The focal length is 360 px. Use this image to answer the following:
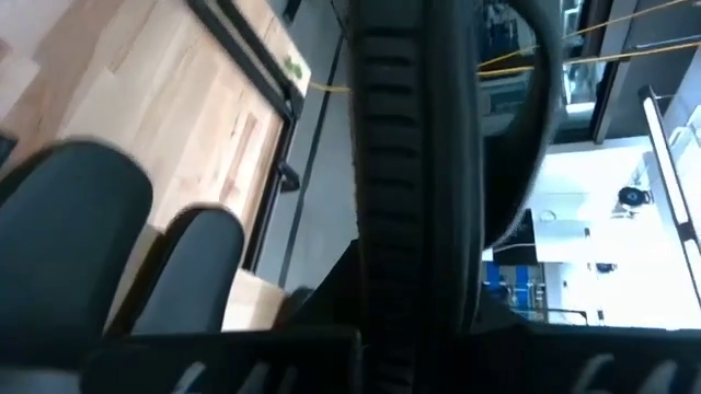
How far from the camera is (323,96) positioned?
275.7 centimetres

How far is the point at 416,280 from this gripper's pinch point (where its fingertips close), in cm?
4.4

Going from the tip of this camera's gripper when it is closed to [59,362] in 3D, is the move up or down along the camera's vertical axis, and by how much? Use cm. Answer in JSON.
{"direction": "down", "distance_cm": 7.9}

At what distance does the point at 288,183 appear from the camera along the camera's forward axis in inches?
28.35

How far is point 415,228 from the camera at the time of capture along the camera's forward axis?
64mm

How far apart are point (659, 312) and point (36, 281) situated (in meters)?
4.952

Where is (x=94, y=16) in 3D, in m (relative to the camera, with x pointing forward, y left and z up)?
(0.401, 0.299, 0.206)

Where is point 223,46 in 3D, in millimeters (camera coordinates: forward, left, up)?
(585, 220, 251)

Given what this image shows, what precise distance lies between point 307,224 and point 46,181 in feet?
7.539

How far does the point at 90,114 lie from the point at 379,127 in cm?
45.5

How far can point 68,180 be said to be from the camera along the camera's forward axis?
0.216 meters

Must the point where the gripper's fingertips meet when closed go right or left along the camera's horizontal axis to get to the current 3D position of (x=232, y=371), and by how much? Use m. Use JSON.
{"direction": "left", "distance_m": 0.023}

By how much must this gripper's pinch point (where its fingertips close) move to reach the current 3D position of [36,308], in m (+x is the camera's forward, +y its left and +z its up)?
(0.092, 0.193, -0.044)

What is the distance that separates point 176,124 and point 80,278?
32.7 cm

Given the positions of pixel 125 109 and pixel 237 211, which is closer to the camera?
pixel 125 109

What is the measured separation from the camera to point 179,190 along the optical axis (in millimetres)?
497

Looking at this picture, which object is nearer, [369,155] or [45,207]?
[369,155]

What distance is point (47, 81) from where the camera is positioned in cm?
35.7

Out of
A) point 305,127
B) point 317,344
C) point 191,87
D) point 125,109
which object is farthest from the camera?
point 305,127

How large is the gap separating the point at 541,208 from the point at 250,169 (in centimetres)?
493.0

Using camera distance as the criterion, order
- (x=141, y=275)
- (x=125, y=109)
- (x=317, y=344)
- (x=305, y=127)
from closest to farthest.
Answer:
1. (x=317, y=344)
2. (x=141, y=275)
3. (x=125, y=109)
4. (x=305, y=127)

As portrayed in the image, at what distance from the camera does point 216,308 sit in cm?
32.4

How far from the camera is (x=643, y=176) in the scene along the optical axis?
13.496 feet

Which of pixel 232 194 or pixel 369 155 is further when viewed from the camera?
pixel 232 194

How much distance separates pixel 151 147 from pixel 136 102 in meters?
0.058

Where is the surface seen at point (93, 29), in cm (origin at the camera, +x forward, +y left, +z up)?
(40.0, 29.9, 19.2)

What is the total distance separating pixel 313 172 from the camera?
8.487ft
